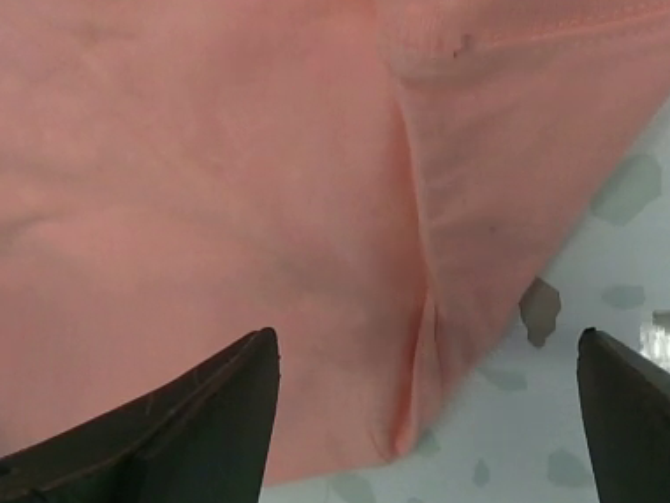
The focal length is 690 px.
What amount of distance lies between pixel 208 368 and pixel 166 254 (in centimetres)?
8.6

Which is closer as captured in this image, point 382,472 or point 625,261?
point 625,261

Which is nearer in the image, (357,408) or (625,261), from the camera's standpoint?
(625,261)

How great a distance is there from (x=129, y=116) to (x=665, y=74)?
133mm

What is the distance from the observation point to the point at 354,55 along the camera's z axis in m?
0.17

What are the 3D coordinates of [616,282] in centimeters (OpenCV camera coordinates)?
(7.6, 0.8, 18.0)

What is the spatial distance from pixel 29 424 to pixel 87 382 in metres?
0.03

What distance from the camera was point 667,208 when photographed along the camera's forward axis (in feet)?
0.56

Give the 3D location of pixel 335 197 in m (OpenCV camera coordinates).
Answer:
(0.000, -0.014, 0.184)

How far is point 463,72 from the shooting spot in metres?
0.15

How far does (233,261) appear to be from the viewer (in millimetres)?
197

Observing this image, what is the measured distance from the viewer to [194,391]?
10.9 centimetres

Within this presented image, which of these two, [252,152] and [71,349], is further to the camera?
[71,349]

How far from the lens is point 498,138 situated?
0.532ft

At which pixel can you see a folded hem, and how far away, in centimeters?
(428,308), 18.2 centimeters

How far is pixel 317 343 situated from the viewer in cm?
20.0

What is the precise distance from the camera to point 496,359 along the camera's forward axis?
194 mm

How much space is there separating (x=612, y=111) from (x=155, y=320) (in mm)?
140
